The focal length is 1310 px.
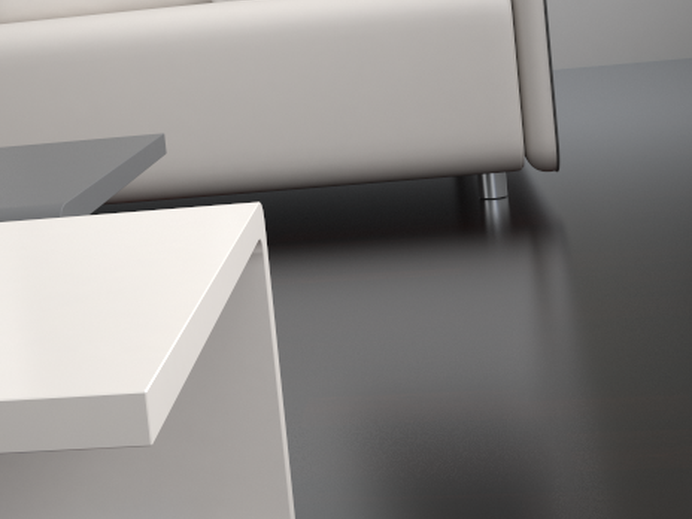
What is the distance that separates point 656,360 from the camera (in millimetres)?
1384

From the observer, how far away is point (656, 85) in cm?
375

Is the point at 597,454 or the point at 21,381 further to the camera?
the point at 597,454

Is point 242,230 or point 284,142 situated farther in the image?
point 284,142

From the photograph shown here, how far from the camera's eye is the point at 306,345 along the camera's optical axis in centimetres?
153

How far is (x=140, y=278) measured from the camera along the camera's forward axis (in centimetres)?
50

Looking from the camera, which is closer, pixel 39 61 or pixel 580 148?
pixel 39 61

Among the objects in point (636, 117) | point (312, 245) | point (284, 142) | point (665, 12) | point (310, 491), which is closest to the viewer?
point (310, 491)

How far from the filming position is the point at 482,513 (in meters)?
1.05

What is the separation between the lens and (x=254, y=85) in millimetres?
2177

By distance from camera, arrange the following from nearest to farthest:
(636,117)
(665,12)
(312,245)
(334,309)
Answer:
1. (334,309)
2. (312,245)
3. (636,117)
4. (665,12)

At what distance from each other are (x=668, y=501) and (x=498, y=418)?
0.23m

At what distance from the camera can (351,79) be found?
2168mm

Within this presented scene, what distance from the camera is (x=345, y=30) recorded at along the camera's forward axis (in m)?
2.15

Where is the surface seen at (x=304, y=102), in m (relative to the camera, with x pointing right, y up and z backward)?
(-0.07, 0.26, -2.18)

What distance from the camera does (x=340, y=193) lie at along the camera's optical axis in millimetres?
2495

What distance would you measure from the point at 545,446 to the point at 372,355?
0.33 metres

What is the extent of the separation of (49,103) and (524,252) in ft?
2.79

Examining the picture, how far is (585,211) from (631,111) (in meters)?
1.21

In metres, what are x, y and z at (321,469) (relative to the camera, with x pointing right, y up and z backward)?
(-0.02, -0.18, -1.17)

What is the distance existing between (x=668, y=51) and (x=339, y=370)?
3308mm

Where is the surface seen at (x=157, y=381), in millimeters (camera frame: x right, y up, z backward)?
(-54, -35, -383)

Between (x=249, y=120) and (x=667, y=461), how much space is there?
1.20m
